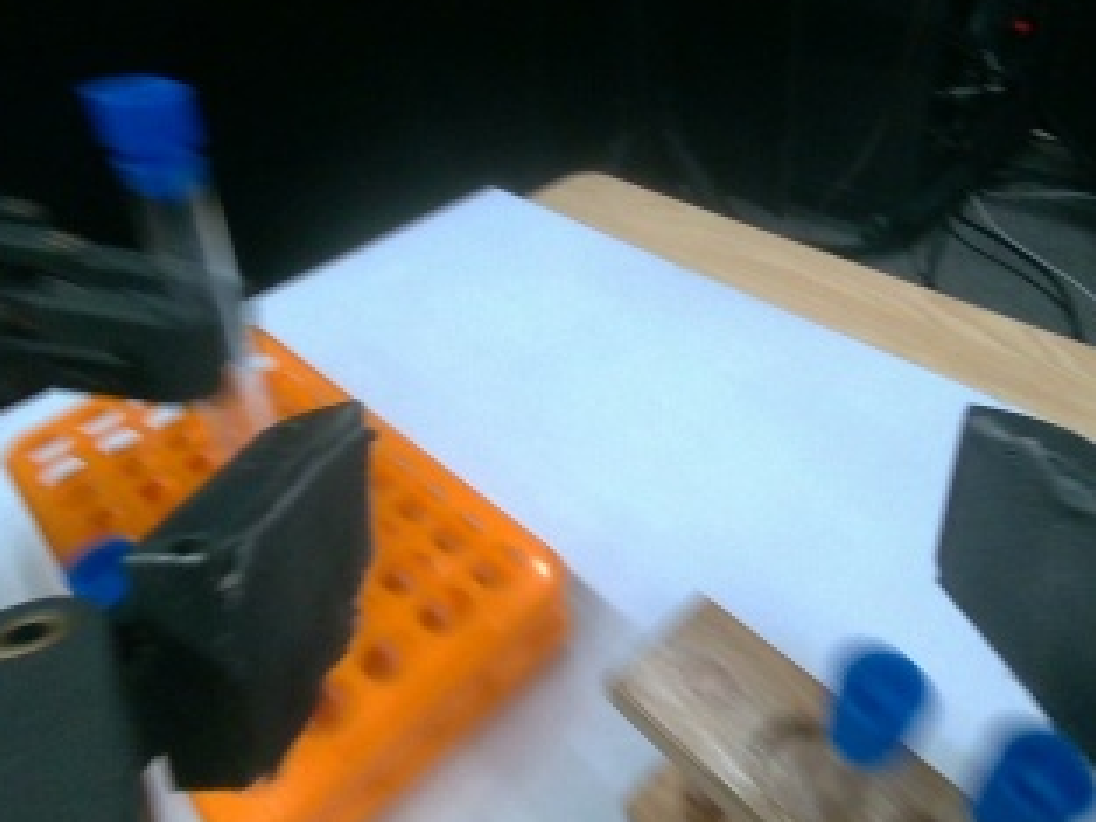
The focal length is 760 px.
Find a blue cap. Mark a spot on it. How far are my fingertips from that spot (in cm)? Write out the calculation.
Where the fingertips would meet: pixel (640, 452), depth ≈ 11.2 cm
Blue cap: pixel (884, 697), depth ≈ 12.8 cm
Ahead = object depth - fingertip depth = 12.8 - 11.2 = 1.6 cm
Right of the fingertips ≈ 4.2 cm
Down from the fingertips ≈ 4.2 cm
Distance = √(ahead² + right² + down²) = √(1.6² + 4.2² + 4.2²) = 6.2 cm
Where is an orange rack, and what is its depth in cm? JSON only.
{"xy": [463, 620], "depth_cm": 24.0}
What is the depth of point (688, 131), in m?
1.63
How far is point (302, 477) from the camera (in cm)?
7.1
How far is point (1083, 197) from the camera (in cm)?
175.5
